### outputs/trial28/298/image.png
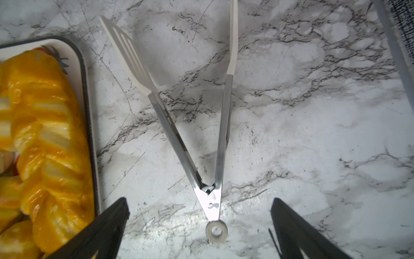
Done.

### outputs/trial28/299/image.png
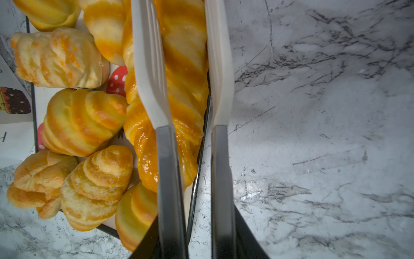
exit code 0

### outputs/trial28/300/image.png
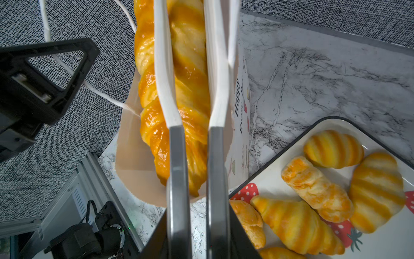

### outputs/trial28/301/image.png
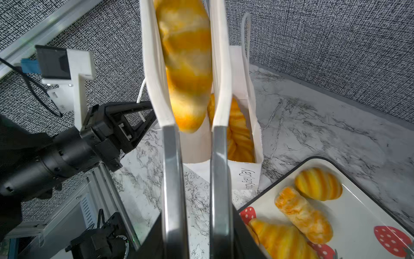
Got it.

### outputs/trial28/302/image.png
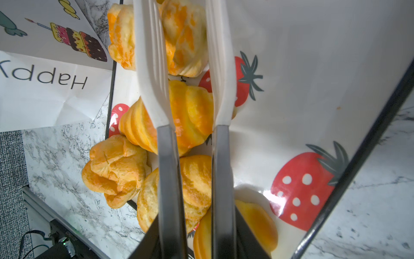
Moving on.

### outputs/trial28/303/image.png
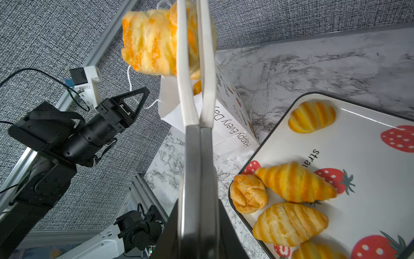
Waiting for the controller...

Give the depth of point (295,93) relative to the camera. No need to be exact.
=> 419 mm
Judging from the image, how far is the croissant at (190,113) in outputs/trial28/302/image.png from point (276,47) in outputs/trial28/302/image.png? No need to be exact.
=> 90 mm
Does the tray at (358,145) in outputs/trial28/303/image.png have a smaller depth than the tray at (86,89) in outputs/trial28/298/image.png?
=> no
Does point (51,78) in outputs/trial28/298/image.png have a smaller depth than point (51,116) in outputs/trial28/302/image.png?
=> yes
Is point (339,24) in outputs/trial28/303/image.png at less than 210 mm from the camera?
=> no
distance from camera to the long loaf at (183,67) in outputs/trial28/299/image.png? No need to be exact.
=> 112 mm
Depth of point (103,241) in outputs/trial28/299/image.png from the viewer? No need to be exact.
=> 239 mm
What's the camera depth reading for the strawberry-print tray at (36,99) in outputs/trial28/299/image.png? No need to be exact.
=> 217 mm
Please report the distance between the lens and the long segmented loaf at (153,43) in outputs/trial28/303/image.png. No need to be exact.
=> 133 mm
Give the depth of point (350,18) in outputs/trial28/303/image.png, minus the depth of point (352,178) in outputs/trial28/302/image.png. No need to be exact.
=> 297 mm
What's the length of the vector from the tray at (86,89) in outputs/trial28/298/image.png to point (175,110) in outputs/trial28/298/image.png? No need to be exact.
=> 120 mm
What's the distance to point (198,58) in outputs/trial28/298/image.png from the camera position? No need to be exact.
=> 193 mm
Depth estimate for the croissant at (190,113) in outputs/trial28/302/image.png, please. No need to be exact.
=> 128 mm
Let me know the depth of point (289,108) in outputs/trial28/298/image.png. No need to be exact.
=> 184 mm
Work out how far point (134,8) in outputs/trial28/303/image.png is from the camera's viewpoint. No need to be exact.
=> 568 mm
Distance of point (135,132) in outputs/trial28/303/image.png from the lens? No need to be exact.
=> 688 mm
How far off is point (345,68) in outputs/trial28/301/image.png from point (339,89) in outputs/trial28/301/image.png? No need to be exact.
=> 69 mm
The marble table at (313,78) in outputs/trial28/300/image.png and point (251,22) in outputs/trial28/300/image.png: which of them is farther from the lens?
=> point (251,22) in outputs/trial28/300/image.png
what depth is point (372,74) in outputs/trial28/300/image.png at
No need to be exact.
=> 319 mm
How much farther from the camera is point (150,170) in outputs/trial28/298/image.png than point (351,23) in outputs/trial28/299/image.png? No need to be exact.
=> 81 mm
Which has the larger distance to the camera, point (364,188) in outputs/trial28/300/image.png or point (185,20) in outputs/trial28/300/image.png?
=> point (364,188) in outputs/trial28/300/image.png
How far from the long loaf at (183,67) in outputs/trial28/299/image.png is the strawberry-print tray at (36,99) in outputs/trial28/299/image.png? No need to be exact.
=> 257 mm
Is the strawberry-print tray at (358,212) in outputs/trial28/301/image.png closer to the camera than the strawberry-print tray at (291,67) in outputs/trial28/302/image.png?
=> no
